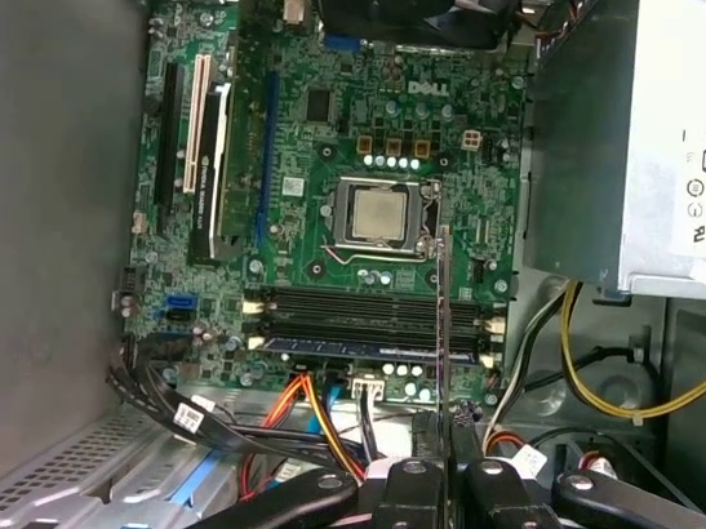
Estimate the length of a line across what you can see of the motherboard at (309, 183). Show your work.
Physical span ≈ 24.1 cm
Edge pixels: (139, 161), (515, 210)
Apparent span = sqrt((515 - 139)^2 + (210 - 161)^2) = 379 px
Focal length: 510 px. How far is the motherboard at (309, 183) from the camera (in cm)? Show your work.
Distance = focal length * physical span / apparent span = 510 * 24.1 / 379 = 32.4 cm
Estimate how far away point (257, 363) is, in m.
0.324
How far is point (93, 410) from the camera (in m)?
0.301
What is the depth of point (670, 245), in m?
0.188
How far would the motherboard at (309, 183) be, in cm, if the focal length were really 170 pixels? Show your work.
Distance = focal length * physical span / apparent span = 170 * 24.1 / 379 = 10.8 cm
